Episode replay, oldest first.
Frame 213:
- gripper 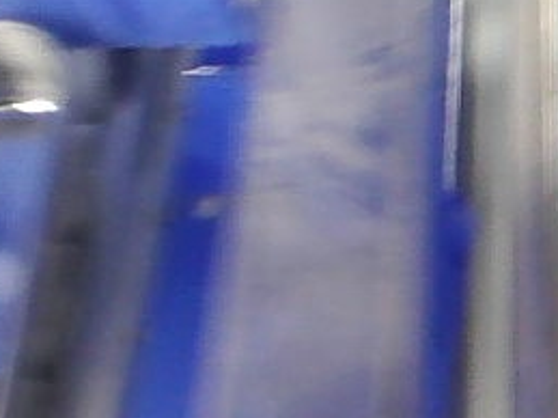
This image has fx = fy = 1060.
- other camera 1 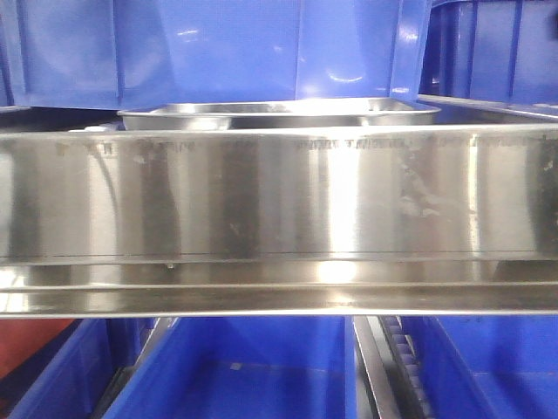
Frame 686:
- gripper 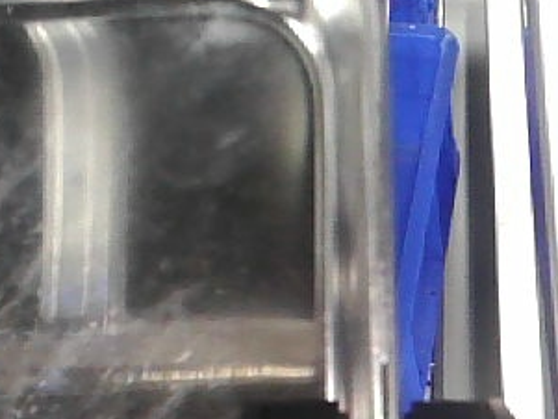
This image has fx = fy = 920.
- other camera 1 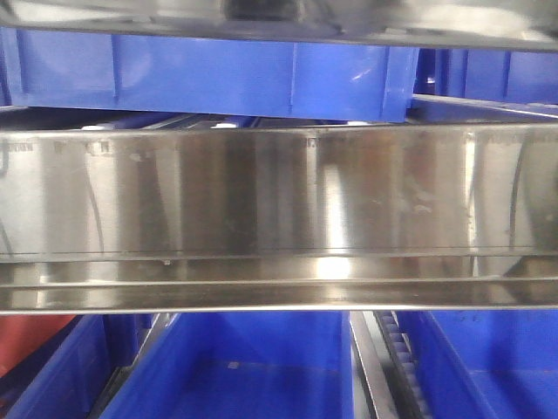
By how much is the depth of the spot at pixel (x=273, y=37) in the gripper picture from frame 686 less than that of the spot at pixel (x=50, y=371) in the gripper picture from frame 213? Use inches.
3.5

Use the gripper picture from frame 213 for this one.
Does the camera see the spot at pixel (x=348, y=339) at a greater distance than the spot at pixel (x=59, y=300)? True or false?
false

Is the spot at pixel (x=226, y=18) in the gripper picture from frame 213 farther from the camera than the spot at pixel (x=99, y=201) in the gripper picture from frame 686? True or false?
true

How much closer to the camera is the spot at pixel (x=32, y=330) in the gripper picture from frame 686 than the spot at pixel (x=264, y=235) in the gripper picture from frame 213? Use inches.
2.5

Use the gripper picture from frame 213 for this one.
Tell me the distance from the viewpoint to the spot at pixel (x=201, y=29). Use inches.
11.5

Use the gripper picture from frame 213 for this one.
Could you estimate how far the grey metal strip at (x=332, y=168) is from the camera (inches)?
9.0

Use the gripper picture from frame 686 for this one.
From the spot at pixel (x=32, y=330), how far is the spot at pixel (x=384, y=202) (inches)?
2.5

